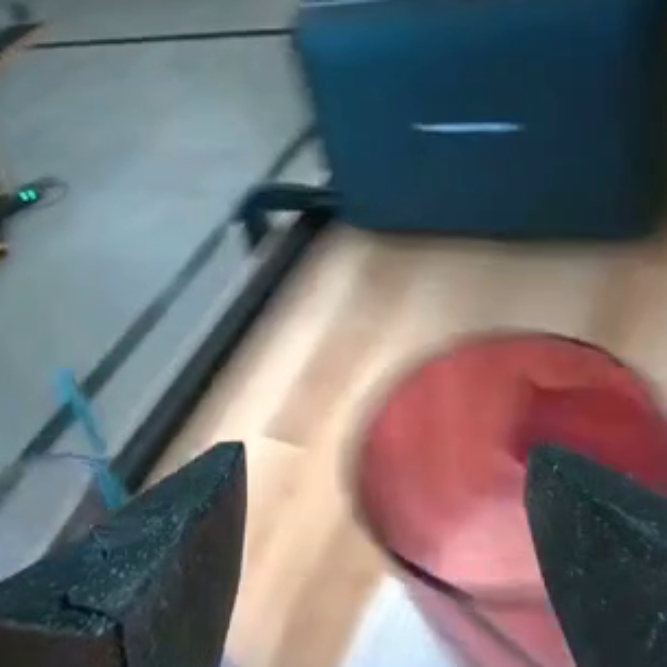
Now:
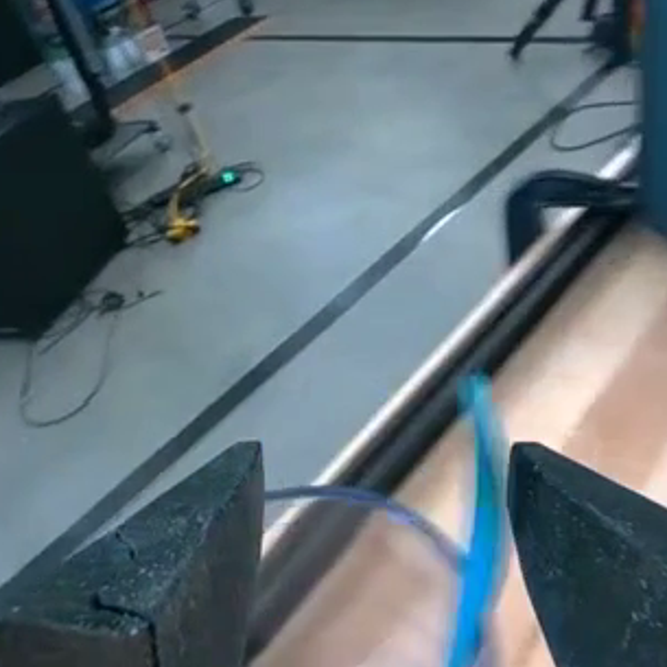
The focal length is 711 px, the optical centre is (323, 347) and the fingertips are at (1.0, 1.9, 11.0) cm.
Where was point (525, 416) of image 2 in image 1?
[259, 381]
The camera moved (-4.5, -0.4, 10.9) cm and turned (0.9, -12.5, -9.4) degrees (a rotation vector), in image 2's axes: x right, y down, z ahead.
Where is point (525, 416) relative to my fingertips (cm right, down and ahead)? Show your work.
Same point in image 1: (259, 381)
Lens distortion: small
Corrected for the turn = (259, 381) rotated by (-0.9, 12.5, 9.4) degrees = (408, 394)
Parallax in x = 408 − 525 = -117 px
Pixels from centre = 408 − 323 = 85 px
Depth = (focal length × move right − pixels from centre × move ahead) / parallax = (711 × (-4.5) − 85 × 10.9) / (-117) = (-3199.5 − 926.5) / (-117) = -4126 / (-117) = 35.3 cm
Right of the camera = (x − centre x) × depth / focal length = (525 − 323) × 35.3 / 711 = 10.0 cm
Down from the camera = (y − centre y) × depth / focal length = (416 − 347) × 35.3 / 711 = 3.4 cm
Offset = (right, down, depth) − fingertips = (10.0, 3.4, 35.3) − (1.0, 1.9, 11.0) = (9.0, 1.5, 24.3) cm
Between the fingers? no
